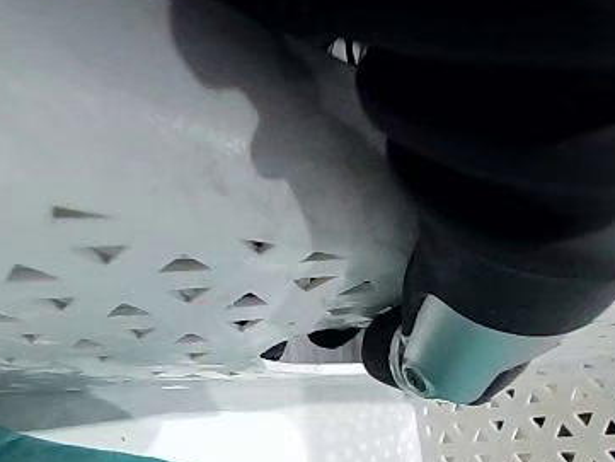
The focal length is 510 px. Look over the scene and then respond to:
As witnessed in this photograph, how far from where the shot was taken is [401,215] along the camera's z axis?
0.07 m

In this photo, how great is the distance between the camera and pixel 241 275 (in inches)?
3.05

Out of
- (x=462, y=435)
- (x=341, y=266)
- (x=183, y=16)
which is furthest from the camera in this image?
(x=462, y=435)

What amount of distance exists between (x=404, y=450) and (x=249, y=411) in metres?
0.10

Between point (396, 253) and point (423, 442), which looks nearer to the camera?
point (396, 253)

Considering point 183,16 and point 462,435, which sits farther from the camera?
point 462,435

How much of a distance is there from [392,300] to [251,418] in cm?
14.8

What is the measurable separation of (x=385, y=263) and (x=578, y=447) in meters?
0.20

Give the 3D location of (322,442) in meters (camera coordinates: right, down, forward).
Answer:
(0.007, 0.099, 0.235)

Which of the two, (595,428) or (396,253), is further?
(595,428)

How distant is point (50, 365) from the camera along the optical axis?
0.12m

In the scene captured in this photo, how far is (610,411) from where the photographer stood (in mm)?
214

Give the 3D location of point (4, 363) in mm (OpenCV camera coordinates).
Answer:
(-69, 30, 114)

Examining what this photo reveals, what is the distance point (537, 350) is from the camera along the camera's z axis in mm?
78

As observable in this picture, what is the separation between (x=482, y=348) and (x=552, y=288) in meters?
0.02

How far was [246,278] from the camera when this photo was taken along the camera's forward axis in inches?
3.11

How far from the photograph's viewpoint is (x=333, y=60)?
7.2 cm

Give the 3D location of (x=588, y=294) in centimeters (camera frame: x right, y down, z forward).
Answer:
(3.5, 0.8, 6.5)

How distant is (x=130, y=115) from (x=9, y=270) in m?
0.03

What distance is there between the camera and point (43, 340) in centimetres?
10.0

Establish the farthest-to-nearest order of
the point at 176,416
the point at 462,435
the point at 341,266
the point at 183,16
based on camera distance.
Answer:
the point at 462,435, the point at 176,416, the point at 341,266, the point at 183,16

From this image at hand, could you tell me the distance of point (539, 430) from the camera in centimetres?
23.4

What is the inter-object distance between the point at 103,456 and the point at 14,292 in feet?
0.20
